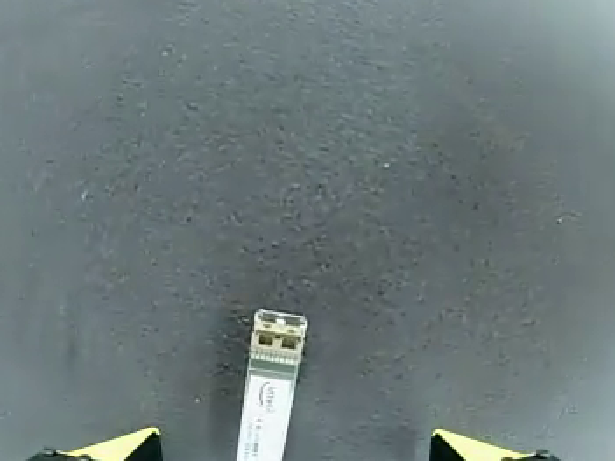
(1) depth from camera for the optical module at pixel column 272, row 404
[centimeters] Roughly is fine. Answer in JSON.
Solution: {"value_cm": 9}
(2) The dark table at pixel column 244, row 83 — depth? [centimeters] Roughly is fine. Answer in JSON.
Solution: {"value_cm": 11}
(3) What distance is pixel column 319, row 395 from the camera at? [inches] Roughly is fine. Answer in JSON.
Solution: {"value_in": 4}
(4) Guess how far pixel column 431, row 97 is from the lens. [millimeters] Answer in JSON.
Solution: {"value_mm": 114}
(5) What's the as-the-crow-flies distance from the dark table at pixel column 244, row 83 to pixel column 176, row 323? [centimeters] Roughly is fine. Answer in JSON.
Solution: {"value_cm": 8}
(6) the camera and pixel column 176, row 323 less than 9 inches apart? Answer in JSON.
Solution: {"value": true}
